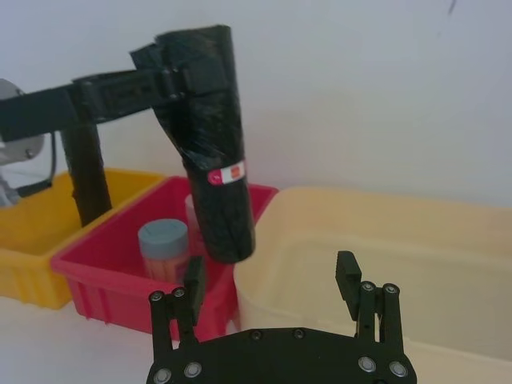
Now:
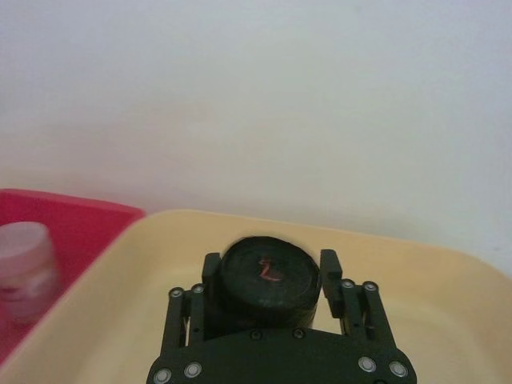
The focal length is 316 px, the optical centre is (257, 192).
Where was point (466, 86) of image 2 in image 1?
out of view
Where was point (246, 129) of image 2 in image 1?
[333, 122]
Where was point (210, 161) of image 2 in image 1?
[303, 149]
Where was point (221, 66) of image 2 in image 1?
[316, 76]
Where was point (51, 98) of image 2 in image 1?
hidden
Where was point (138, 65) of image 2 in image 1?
[252, 79]
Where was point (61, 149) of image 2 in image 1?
hidden
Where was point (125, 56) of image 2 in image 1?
[243, 74]
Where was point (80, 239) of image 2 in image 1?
hidden
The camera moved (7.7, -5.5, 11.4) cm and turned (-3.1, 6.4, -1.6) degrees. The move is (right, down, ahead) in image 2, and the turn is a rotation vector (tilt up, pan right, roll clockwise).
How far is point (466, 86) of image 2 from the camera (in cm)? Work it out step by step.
In image 1: out of view, so can't triangulate
Estimated depth ≈ 29.5 cm
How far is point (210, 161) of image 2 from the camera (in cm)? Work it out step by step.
In image 1: (303, 149)
Lens distortion: small
Corrected for the turn = (303, 149) rotated by (3.1, -6.4, 1.6) degrees = (269, 133)
Parallax in x = 269 - 210 = 59 px
Pixels from centre = 269 - 257 = 12 px
Depth = (focal length · move right - pixels from centre · move ahead) / parallax = (316 · 7.7 - 12 · 11.4) / 59 = (2433.2 - 136.8) / 59 = 2296.4 / 59 = 38.9 cm
